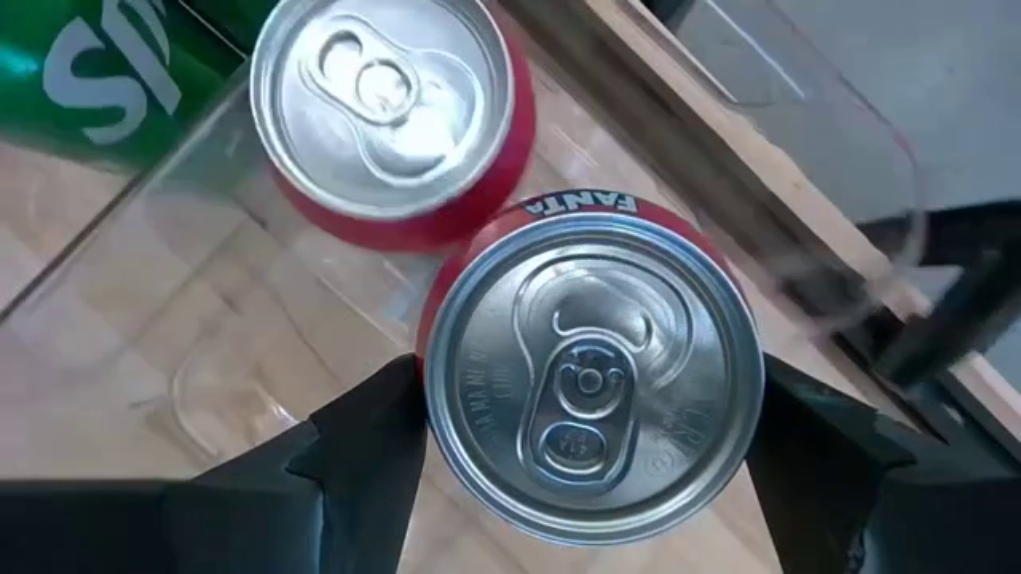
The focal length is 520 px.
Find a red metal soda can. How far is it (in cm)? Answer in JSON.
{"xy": [394, 98], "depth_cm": 10.7}
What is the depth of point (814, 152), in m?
0.233
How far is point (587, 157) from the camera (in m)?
0.235
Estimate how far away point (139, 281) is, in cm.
23.0
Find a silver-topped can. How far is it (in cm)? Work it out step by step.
Pixel: (591, 353)
Edge pixels: (557, 194), (626, 541)
Size in pixels = sqrt((626 - 557)**2 + (541 - 194)**2) = 354 px
Actual size ~ 5.7 cm
Distance from the camera = focal length * actual size / size in pixels = 520 * 5.7 / 354 = 8.4 cm
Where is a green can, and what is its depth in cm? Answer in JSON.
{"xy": [115, 66], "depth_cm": 13.7}
